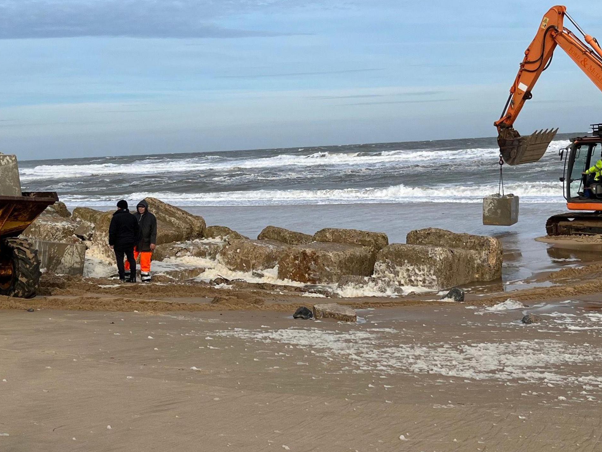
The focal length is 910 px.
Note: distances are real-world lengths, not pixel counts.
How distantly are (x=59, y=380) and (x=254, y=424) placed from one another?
1.50 meters

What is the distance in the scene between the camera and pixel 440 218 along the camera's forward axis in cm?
2263

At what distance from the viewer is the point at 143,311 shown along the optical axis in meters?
8.95

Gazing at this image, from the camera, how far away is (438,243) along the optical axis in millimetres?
13545

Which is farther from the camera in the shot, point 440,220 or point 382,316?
point 440,220

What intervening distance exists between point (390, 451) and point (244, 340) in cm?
286

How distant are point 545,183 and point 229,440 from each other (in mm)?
28387

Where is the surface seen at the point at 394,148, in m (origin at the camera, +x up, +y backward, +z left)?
(6.49, -77.06, -7.93)

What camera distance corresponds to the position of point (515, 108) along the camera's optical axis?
60.4ft

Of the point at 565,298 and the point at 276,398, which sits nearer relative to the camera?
the point at 276,398

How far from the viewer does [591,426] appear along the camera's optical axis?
15.5 ft

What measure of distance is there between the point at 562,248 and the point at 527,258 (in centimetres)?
154

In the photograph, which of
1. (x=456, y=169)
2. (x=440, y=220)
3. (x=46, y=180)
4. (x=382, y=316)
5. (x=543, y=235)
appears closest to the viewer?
(x=382, y=316)

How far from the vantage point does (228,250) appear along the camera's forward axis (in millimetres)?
12746

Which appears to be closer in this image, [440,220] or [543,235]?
[543,235]

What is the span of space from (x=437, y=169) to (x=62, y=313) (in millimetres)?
37513

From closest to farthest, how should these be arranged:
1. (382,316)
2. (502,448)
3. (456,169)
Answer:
(502,448), (382,316), (456,169)

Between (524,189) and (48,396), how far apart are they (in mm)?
26813

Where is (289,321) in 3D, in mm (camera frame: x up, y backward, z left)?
(-887, -8398, 112)

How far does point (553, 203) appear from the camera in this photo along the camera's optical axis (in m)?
26.1

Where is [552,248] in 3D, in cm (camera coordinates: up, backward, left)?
(-41, -1634, -452)

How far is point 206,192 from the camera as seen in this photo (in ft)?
136

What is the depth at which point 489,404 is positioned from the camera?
5166 millimetres
